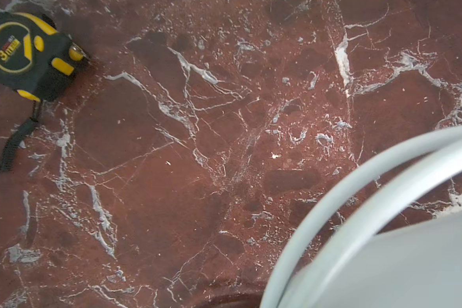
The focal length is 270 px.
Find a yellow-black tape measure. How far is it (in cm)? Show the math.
Location: (33, 58)
Edges: (2, 83), (54, 25)
Apparent size = √((54 − 2)² + (83 − 25)²) = 78 px
Real size ≈ 6.2 cm
Distance = focal length × real size / apparent size = 270 × 6.2 / 78 = 21.5 cm
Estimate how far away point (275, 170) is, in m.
0.250
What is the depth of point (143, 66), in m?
0.251
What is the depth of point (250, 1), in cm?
24.9
